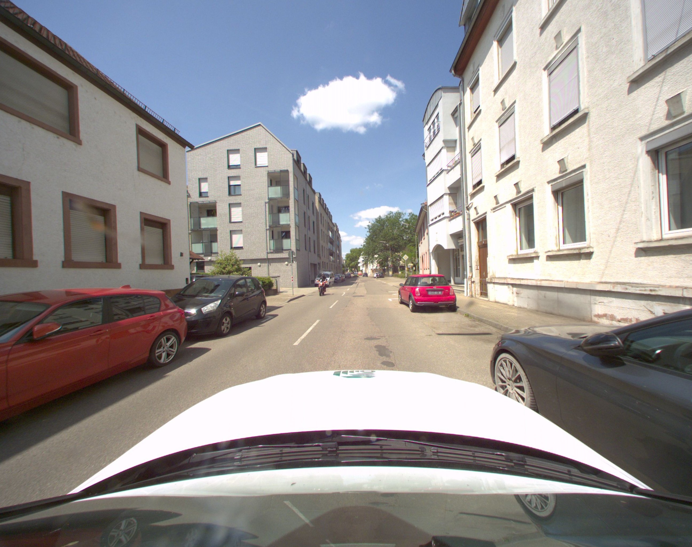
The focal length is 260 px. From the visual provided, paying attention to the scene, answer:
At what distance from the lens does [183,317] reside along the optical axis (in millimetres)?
5250

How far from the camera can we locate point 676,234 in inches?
181

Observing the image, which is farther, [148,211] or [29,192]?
[148,211]

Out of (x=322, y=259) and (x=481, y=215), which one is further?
(x=322, y=259)

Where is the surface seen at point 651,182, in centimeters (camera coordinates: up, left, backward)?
(167, -567, -488)

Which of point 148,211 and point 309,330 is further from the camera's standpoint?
point 148,211

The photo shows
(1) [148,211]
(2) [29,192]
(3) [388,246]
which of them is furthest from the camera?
(3) [388,246]

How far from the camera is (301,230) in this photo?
30.3m

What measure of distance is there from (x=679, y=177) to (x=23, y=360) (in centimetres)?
1050

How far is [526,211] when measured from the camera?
30.6 ft

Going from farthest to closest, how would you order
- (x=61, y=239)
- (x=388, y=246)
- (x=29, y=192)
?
(x=388, y=246) → (x=61, y=239) → (x=29, y=192)

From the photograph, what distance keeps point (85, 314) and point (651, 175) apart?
9956 mm

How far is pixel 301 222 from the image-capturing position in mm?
30793

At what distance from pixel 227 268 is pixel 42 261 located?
45.8 feet

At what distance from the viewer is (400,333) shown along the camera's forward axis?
6.52 m

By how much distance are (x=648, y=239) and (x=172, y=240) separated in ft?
44.0

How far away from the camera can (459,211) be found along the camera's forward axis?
46.1 ft

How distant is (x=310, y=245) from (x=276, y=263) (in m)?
8.89

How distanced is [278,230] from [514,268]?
25.3m

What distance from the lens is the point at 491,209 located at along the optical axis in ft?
34.7

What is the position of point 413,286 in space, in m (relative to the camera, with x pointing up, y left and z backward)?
(-0.52, -2.37, -9.73)

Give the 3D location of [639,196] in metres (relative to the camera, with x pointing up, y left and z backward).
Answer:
(1.43, -5.59, -5.01)

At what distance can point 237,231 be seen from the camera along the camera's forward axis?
91.7ft
